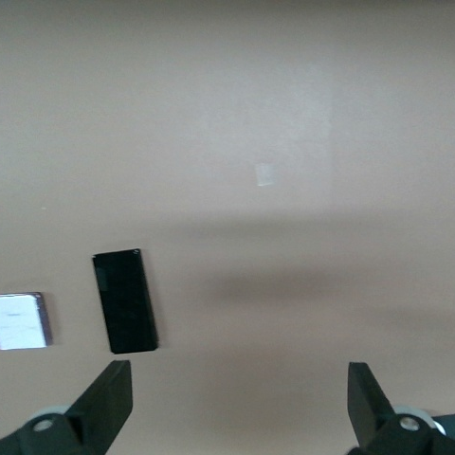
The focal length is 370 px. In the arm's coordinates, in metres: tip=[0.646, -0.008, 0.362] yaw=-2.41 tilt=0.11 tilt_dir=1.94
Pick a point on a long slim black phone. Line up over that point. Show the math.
Long slim black phone: pixel (125, 300)
Going straight down, the gripper lands at: (267, 224)
Error right in the image ≈ -0.213 m
Error up in the image ≈ -0.110 m
Image right, in the arm's axes = (cos(yaw), sin(yaw)) = (cos(-2.41), sin(-2.41)) = (-0.744, -0.668)
Image up, in the arm's axes = (-sin(yaw), cos(yaw)) = (0.668, -0.744)
Move = error right × image right + error up × image up = -0.213 × (-0.744, -0.668) + (-0.110) × (0.668, -0.744) = (0.085, 0.224) m
Goal = tip + move = (0.646, -0.008) + (0.085, 0.224) = (0.731, 0.216) m
Length of the move = √(0.085² + 0.224²) = 0.240 m
Lined up to begin with (within 0.02 m)? 0.240 ≥ 0.02, so no
